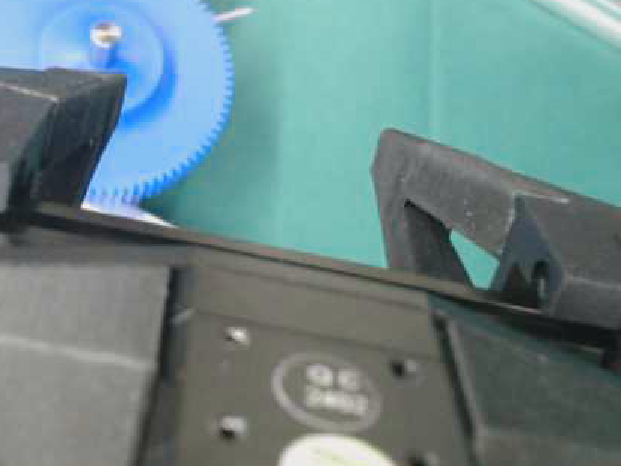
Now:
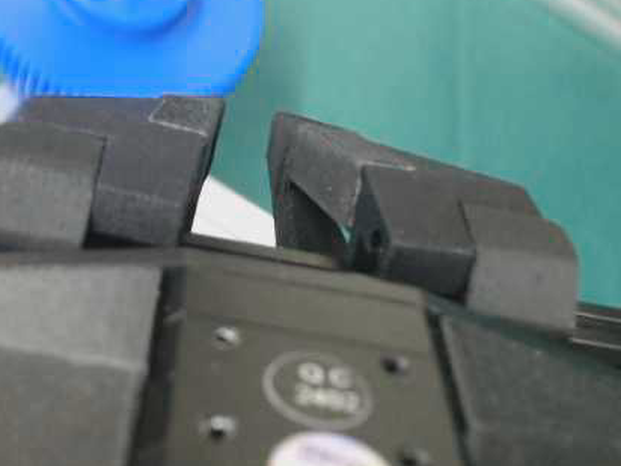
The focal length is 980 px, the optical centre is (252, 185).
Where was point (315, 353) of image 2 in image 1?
moved
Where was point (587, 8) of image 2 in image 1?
out of view
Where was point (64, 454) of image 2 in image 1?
moved
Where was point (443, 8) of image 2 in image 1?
[419, 10]
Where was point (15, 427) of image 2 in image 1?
moved
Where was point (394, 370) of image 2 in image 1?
on the gripper
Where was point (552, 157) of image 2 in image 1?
[525, 155]
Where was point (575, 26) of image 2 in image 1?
[549, 10]
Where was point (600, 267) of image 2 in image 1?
hidden
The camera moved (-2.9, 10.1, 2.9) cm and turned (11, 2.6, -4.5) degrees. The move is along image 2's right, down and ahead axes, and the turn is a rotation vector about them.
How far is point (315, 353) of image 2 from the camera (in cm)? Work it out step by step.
In image 1: it moved, so can't triangulate
Estimated depth ≈ 9.2 cm
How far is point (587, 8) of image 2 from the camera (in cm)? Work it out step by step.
In image 1: out of view, so can't triangulate
Estimated depth ≈ 49.5 cm
